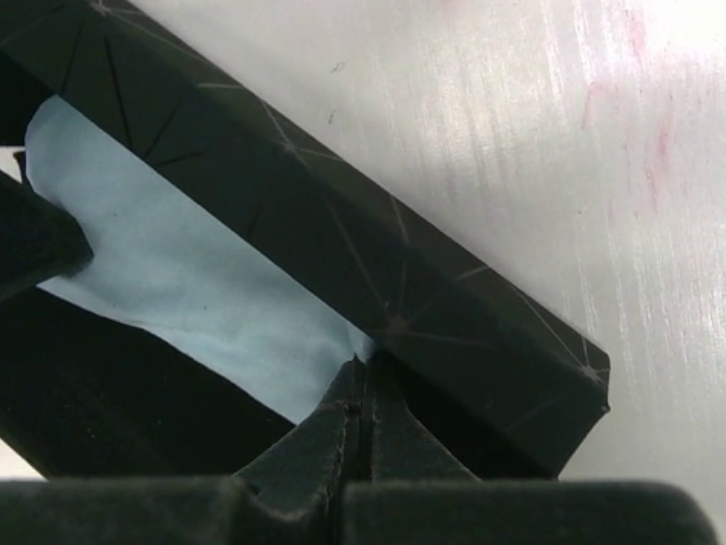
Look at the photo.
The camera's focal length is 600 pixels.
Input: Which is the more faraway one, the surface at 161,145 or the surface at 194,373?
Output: The surface at 194,373 is the farther one.
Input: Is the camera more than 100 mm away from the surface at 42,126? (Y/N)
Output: Y.
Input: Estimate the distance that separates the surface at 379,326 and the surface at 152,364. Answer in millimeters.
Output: About 75 mm, straight-line.
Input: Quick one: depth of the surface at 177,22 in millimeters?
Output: Looks like 157 mm.
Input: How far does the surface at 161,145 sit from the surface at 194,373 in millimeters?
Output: That's roughly 62 mm.
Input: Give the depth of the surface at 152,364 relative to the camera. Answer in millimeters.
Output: Around 162 mm.
